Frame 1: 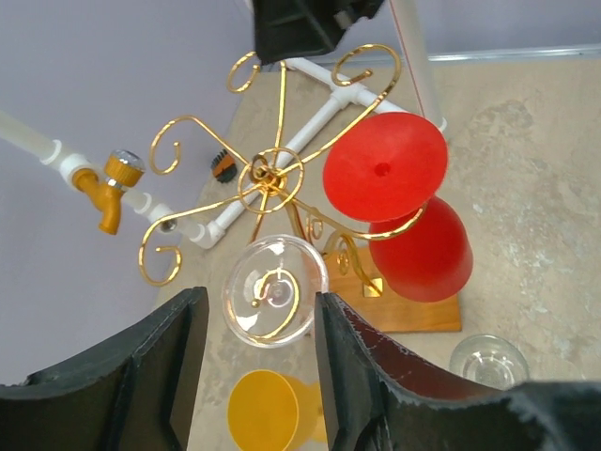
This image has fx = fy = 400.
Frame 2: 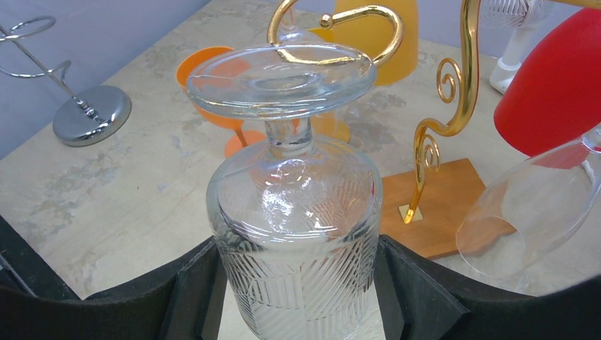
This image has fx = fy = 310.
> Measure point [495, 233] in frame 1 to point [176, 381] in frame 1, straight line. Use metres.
Around 0.525 m.
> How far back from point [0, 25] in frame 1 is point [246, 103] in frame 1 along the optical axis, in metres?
0.366 m, approximately.
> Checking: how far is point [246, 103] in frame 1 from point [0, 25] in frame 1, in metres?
Roughly 0.443 m in a straight line.
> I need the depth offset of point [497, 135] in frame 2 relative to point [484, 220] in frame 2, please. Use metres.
About 0.238 m further away.
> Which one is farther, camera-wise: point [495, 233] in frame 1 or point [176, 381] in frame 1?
Point [495, 233] in frame 1, I'd say.
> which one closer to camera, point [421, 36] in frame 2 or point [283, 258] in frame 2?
I'd say point [283, 258] in frame 2.
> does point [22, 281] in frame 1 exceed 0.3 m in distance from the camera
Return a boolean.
True
